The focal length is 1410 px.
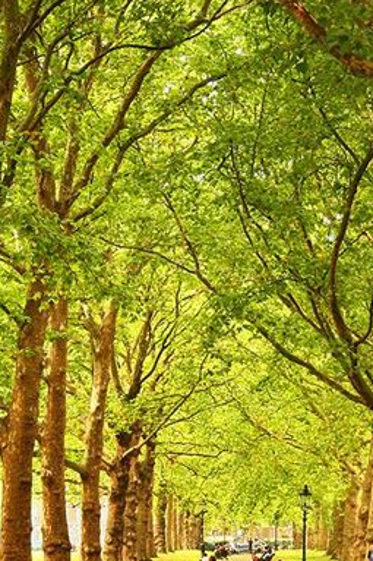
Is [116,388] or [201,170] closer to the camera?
[201,170]

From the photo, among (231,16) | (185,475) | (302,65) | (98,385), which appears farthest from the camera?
(185,475)

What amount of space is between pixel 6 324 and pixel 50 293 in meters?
10.0

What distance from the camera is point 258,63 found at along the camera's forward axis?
26.3 meters

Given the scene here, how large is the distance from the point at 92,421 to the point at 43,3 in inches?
871

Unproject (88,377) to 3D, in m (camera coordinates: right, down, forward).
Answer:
(-4.08, 4.02, 58.80)

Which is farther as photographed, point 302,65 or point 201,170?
point 201,170

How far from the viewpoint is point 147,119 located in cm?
3668

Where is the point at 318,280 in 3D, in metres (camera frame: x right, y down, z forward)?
(2.62, 0.00, 28.22)

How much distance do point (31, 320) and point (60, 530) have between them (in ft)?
28.1

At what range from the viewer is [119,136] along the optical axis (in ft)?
111

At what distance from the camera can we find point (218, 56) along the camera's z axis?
31.6 meters

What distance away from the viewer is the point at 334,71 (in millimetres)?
19091

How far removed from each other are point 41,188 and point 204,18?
5267mm

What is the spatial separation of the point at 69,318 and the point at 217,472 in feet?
92.5

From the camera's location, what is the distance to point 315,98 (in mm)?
26114

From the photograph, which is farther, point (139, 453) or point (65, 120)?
point (139, 453)

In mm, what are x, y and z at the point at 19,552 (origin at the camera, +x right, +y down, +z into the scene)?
(-3747, 6108, 31494)

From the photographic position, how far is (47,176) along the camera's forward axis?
1231 inches

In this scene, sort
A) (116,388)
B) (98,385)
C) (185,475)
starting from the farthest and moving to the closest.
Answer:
(185,475) > (116,388) > (98,385)

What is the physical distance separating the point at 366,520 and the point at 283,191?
3092cm

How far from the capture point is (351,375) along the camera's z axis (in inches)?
1085

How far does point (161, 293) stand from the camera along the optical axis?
172ft
